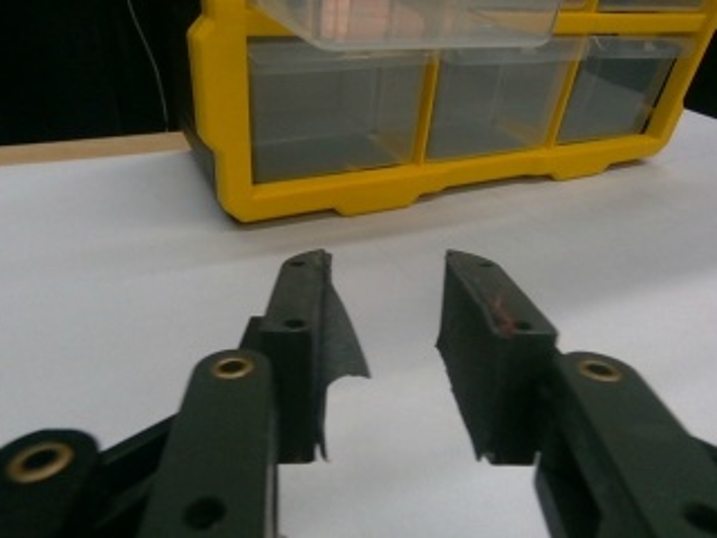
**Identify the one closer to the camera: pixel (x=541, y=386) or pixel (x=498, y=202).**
pixel (x=541, y=386)

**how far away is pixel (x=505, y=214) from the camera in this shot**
around 34.6 cm

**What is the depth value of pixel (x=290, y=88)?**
around 26.8 cm

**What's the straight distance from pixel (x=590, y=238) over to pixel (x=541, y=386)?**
around 28.2 cm

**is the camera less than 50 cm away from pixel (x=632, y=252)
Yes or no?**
yes

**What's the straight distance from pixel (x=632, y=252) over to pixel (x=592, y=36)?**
around 15.3 cm

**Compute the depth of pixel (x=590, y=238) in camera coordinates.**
around 32.7 cm

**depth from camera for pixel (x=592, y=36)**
around 34.3 cm

